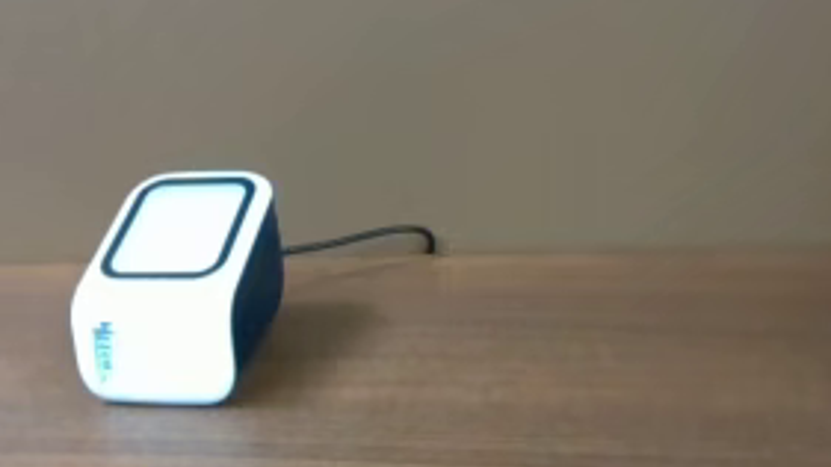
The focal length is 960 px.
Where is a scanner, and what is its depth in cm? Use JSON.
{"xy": [181, 288], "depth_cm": 48.7}
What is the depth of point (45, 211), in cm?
68.1
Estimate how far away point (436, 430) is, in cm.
46.1
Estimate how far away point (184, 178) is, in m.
0.553
